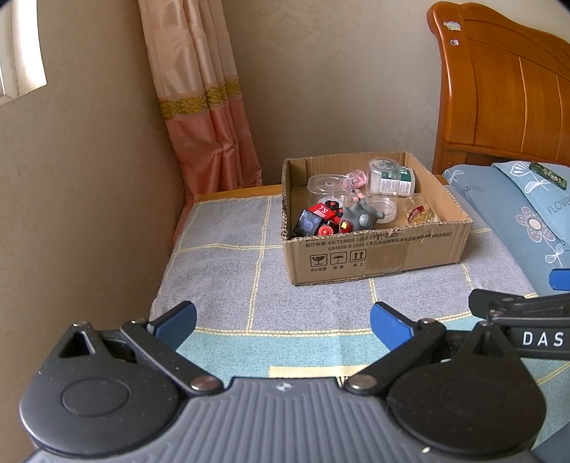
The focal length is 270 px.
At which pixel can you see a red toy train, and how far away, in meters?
[323, 214], 0.383 meters

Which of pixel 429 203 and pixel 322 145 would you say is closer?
pixel 429 203

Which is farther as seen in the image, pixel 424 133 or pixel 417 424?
pixel 424 133

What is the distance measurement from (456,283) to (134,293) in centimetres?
67.5

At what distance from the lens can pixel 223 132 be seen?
70.6 centimetres

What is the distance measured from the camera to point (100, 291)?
0.467 m

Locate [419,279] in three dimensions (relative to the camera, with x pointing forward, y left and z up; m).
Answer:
(0.325, -0.180, -0.064)

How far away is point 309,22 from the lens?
729mm

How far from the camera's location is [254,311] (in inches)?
12.61

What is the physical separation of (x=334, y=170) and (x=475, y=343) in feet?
1.535

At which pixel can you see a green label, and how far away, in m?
[393, 178], 0.437 m

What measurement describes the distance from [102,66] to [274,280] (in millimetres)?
597

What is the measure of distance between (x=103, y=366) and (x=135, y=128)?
684 millimetres

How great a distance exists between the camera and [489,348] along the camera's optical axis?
2.70 inches

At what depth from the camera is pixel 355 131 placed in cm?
97.0

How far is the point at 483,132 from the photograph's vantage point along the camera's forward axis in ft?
2.292

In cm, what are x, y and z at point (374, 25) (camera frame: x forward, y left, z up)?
(70.3, -31.4, 73.1)

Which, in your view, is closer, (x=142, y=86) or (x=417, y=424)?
(x=417, y=424)

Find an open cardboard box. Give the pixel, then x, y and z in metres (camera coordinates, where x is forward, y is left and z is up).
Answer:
(373, 254), at (0.315, -0.108, -0.028)

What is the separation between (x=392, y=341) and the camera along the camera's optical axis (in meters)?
0.107
